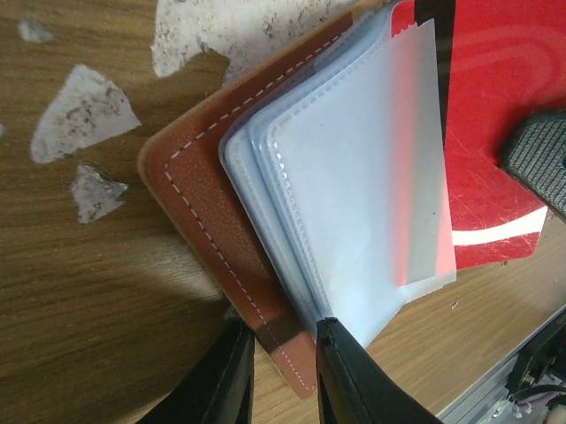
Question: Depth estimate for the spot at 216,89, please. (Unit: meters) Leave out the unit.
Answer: 0.067

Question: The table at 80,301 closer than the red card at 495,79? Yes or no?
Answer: Yes

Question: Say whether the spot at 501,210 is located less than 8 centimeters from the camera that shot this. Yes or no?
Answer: No

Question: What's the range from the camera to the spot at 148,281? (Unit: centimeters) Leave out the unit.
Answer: 7.3

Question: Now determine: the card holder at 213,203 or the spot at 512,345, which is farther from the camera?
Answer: spot at 512,345

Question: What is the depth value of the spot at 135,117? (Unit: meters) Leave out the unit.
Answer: 0.061

